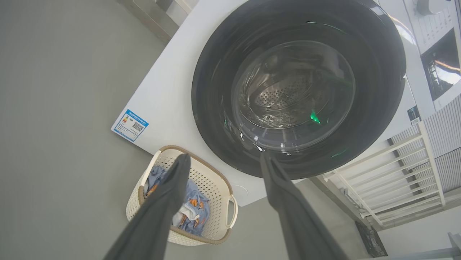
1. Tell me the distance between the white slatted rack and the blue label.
approximately 209.9 cm
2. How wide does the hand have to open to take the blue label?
approximately 6.6 cm
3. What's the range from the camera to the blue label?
approximately 50.8 cm
